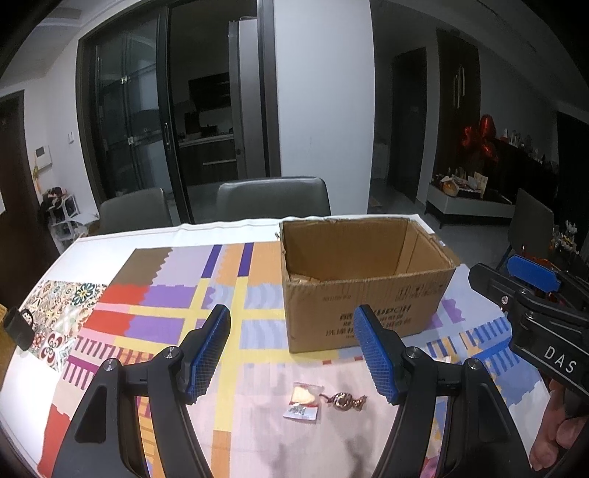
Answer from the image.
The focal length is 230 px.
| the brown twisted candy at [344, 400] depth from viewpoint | 24.2cm. |
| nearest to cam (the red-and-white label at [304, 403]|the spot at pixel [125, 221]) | The red-and-white label at [304, 403]. |
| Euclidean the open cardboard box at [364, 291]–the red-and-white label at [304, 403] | 16.9cm. |
